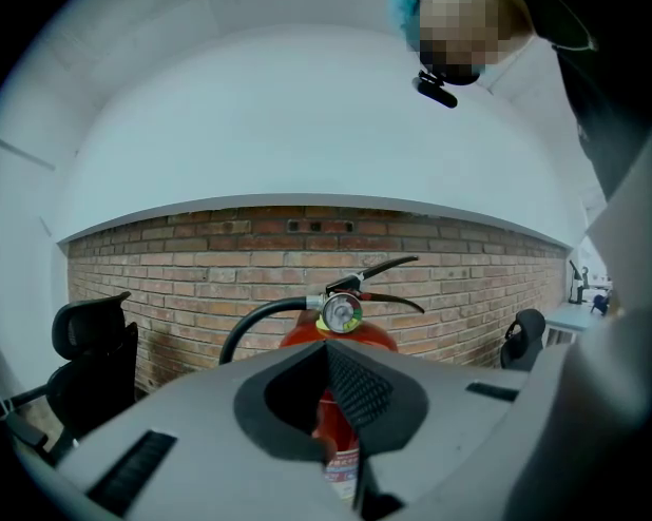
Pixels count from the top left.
<question>how far away is the surface at (364, 296) from the camera in this shot
(Unit: mm) Just the number.</question>
<answer>148</answer>
<question>Give the depth of the surface at (302, 185) relative to the camera. (Unit: mm) Just the number.</question>
<answer>403</answer>
<question>what is distance of the surface at (192, 296) to the camera
(Unit: mm) Just the number.</question>
<answer>498</answer>
